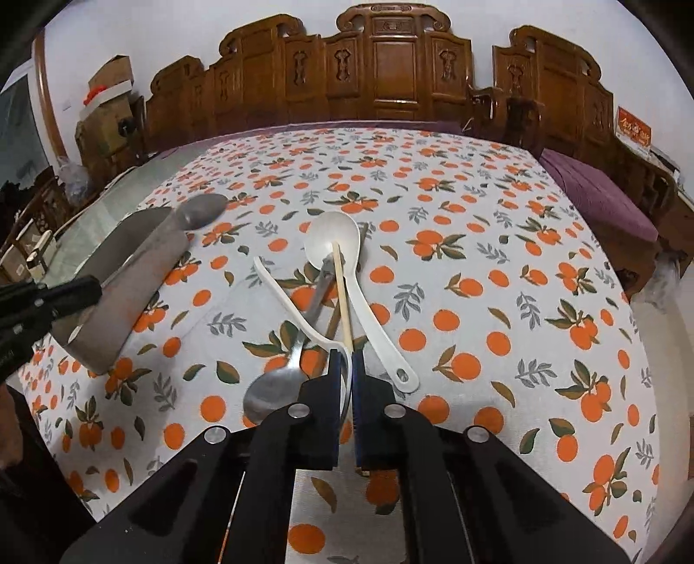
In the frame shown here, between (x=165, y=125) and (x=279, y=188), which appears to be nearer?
(x=279, y=188)

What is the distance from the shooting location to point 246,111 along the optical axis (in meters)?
1.144

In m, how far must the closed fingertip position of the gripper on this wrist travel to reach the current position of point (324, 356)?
0.058

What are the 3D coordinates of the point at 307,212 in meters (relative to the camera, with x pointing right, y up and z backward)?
(-0.045, 0.096, -0.308)

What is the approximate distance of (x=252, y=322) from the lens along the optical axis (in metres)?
0.209

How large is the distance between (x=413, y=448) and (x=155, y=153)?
2113mm

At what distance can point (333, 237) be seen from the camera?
0.240 metres

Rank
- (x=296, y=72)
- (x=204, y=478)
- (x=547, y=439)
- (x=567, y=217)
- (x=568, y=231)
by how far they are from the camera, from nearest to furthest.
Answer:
(x=204, y=478) < (x=547, y=439) < (x=568, y=231) < (x=567, y=217) < (x=296, y=72)

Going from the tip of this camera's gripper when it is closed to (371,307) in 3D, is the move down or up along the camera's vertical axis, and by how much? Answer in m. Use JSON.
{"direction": "up", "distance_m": 0.025}

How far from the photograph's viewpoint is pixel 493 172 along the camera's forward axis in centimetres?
37.1

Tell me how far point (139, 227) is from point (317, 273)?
29.0 centimetres

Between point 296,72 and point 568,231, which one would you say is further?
point 296,72

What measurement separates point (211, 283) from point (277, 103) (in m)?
1.300

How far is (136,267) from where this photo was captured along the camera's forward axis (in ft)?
0.697

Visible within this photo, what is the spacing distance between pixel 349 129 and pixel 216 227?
17.10 inches

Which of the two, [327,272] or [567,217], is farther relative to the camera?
[567,217]

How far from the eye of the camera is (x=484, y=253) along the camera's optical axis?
23.9 cm

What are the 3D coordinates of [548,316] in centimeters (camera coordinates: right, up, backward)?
(17.7, -2.1, -18.3)

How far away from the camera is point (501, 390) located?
0.151 m

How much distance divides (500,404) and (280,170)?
44.5 centimetres

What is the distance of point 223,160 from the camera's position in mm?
512

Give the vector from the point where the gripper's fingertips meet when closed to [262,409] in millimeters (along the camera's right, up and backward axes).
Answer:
(-54, -39, -25)

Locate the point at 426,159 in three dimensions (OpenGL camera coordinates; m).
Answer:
(0.138, 0.227, -0.401)

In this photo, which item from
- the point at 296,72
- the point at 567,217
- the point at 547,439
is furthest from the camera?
the point at 296,72

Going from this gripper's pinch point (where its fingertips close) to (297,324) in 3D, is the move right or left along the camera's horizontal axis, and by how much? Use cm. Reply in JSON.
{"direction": "left", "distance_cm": 3.8}

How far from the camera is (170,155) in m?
1.207

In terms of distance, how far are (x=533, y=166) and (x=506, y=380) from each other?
49.0cm
